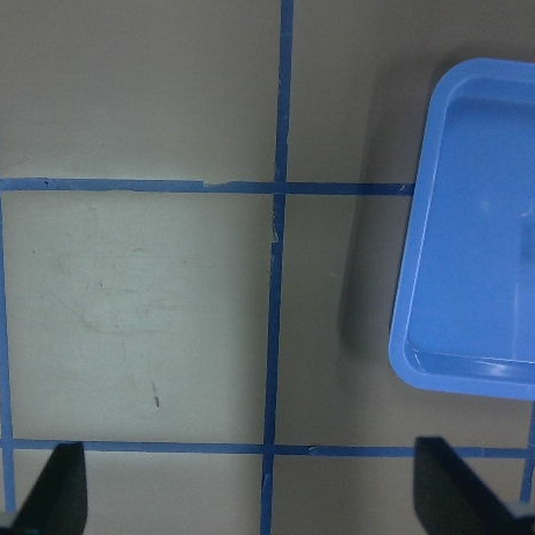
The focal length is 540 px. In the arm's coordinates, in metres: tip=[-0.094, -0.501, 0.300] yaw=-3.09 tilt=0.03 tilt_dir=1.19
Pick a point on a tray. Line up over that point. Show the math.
Tray: at (479, 210)
Where the gripper would land: (225, 275)
Error right in the picture ≈ 0.213 m
Error up in the picture ≈ 0.051 m
Picture right, in the arm's axes = (cos(yaw), sin(yaw)) = (cos(-3.09), sin(-3.09)) = (-0.999, -0.052)
Picture up, in the arm's axes = (-sin(yaw), cos(yaw)) = (0.052, -0.999)
Move = error right · picture right + error up · picture up = 0.213 · (-0.999, -0.052) + 0.051 · (0.052, -0.999) = (-0.210, -0.062) m
Goal = tip + move = (-0.094, -0.501) + (-0.210, -0.062) = (-0.304, -0.563) m
Distance to move = √((-0.210)² + (-0.062)²) = 0.219 m
Already lined up (within 0.02 m)? 0.219 ≥ 0.02, so no
